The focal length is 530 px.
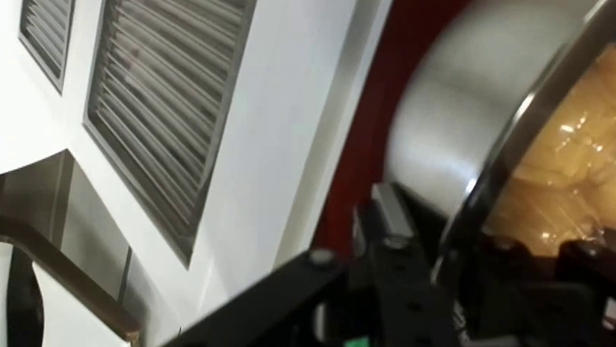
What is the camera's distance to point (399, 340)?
0.089m

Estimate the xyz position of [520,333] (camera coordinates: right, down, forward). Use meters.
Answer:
(0.038, 0.029, 0.095)

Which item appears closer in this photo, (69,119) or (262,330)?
(262,330)

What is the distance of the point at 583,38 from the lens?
11.3 centimetres

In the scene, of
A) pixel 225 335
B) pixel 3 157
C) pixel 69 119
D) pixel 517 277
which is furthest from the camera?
pixel 3 157

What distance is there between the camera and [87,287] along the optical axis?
1147 mm

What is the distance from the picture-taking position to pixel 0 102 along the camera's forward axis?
69.7 centimetres

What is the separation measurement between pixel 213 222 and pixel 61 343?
1.156m

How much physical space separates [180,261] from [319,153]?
0.408 feet

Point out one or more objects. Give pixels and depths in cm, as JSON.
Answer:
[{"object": "bowl", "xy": [475, 70], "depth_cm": 13.6}]

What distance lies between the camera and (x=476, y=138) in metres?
0.127

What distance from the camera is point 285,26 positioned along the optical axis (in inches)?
8.33

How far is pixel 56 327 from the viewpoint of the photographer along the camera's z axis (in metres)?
1.223

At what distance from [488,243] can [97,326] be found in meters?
1.124

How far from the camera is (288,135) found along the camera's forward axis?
8.34 inches

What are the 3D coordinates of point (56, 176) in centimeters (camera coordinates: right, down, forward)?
(-72.2, 0.7, 150.7)

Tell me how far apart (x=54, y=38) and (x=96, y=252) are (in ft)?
3.302

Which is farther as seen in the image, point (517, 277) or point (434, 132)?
point (434, 132)
